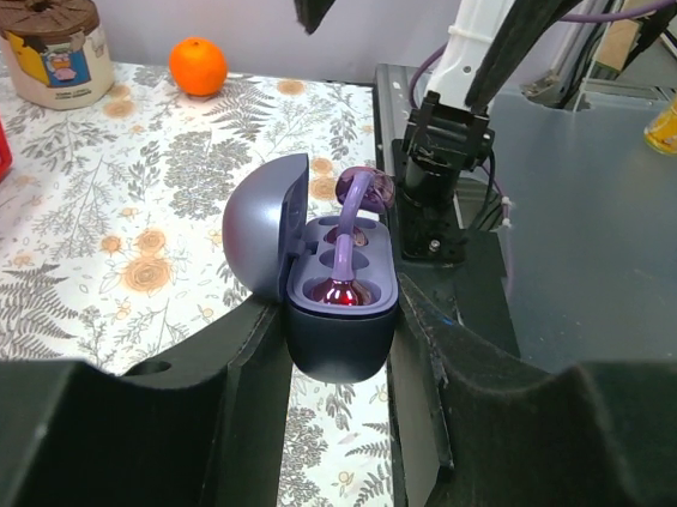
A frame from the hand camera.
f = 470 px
Q1. From where this photo was taken, how far away is the lavender charging case?
A1. Around 105 mm

Q2. From where this photo was taken, how far away is the orange at x=197, y=60?
A2. Around 618 mm

Q3. Let's figure out how wide the orange at x=197, y=60 is.
A3. Around 75 mm

